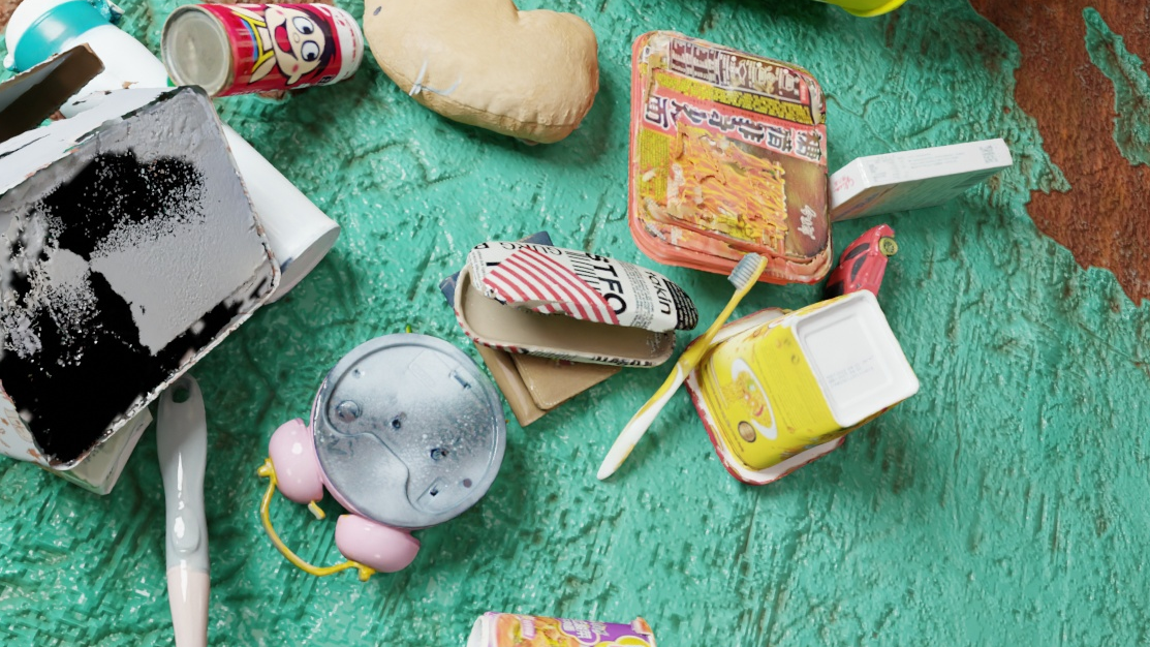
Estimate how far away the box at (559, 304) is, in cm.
62.7
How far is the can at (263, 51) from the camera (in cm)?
60.2
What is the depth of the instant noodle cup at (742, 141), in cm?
71.3
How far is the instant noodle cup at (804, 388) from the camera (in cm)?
65.4
